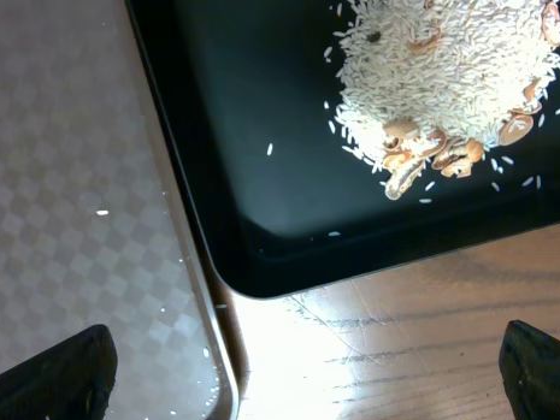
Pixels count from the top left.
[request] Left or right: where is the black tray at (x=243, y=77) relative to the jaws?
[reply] Left.
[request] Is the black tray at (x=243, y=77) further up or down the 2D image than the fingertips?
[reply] Up.
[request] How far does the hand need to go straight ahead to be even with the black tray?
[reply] 15.9 centimeters.
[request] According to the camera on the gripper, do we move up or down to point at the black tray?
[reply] Up.
